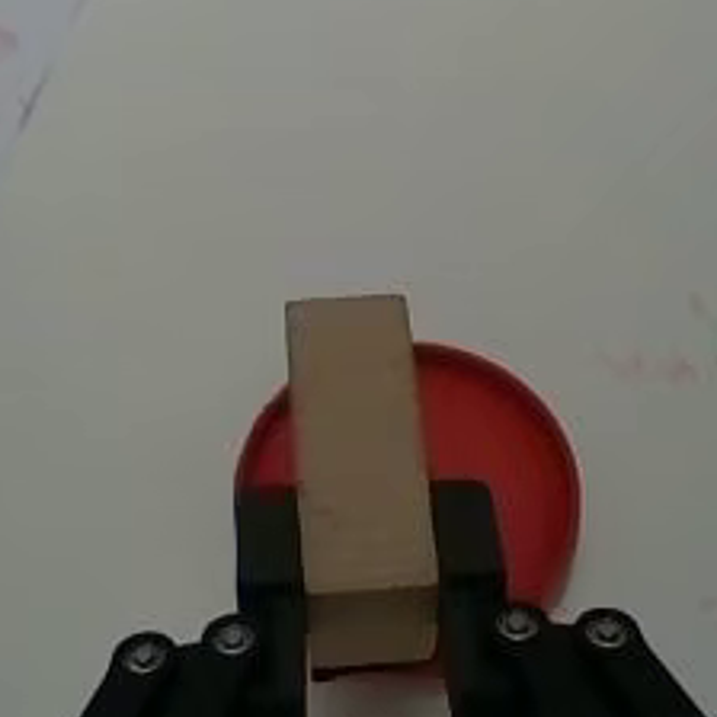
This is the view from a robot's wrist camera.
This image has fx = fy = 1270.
To pick up the stamp, how wide is it across in cm?
Answer:
1.8 cm
I want to know how far the stamp is from the camera. Use cm.
Answer:
17.0 cm
How long is it, the stamp in cm?
Answer:
5.0 cm
